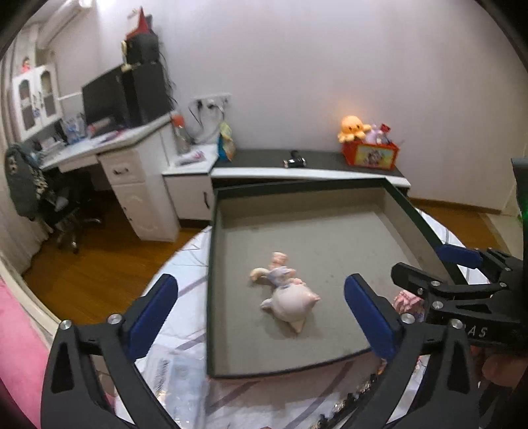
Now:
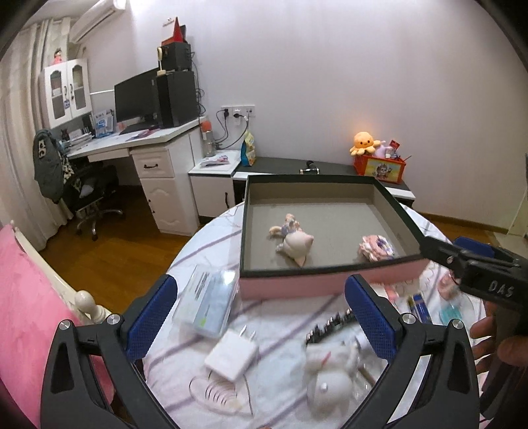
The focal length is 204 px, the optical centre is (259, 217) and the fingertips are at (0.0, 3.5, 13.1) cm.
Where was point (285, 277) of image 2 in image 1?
[275, 374]
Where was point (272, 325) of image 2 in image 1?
[264, 417]
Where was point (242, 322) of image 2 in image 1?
[223, 415]
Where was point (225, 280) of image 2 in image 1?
[192, 367]
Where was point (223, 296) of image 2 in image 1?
[193, 388]
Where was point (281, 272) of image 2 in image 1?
[268, 372]
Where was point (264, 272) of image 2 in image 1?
[243, 375]
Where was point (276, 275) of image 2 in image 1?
[260, 374]
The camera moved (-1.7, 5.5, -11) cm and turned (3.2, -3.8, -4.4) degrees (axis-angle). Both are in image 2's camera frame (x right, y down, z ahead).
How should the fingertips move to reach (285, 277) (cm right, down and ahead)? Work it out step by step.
Same point in image 1: (275, 374)
Lens distortion: too large to triangulate
Estimated depth ≈ 21.9 cm
Right of the camera ≈ 3.0 cm
Down from the camera ≈ 6.7 cm
Offset = (right, down, depth) - fingertips = (3.0, 6.7, 21.9) - (0.0, 3.5, 13.1) = (3.0, 3.2, 8.8) cm
Between the fingers? no
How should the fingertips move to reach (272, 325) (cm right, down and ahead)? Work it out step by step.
Same point in image 1: (264, 417)
Lens distortion: too large to triangulate
Estimated depth ≈ 21.4 cm
Right of the camera ≈ 1.5 cm
Down from the camera ≈ 12.6 cm
Offset = (right, down, depth) - fingertips = (1.5, 12.6, 21.4) - (0.0, 3.5, 13.1) = (1.5, 9.1, 8.3) cm
Between the fingers? no
